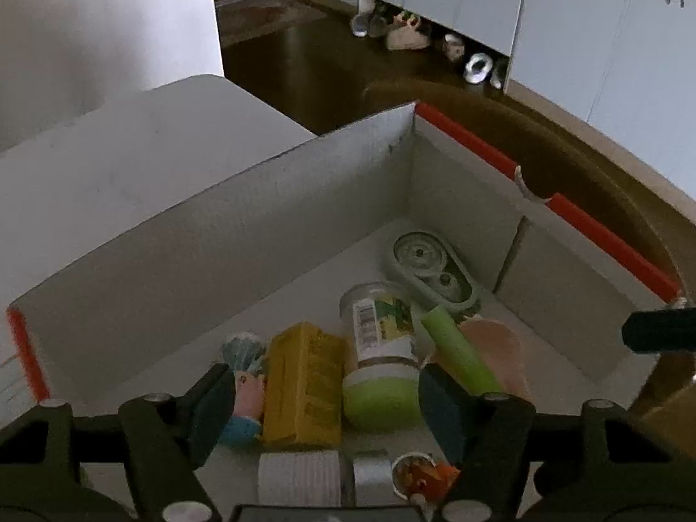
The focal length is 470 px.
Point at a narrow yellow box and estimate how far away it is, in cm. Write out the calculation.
Location: (306, 357)
Edge pixels: (266, 383), (340, 386)
Apparent size = sqrt((340 - 266)^2 + (386 - 383)^2) = 74 px
True size ≈ 4.0 cm
Depth = focal length * true size / apparent size = 470 * 4.0 / 74 = 25.4 cm
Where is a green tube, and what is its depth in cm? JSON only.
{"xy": [457, 351], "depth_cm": 25.3}
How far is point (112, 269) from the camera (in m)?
0.226
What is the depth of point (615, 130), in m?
1.485
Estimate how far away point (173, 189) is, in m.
0.390
